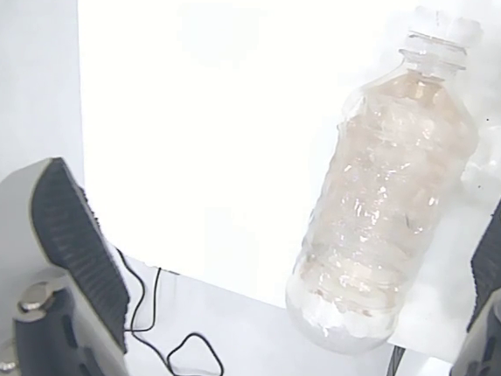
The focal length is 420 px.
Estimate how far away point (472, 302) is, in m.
0.261
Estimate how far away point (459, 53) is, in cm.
21.6
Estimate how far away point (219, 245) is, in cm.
30.7
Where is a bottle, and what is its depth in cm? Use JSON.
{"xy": [405, 136], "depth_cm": 22.5}
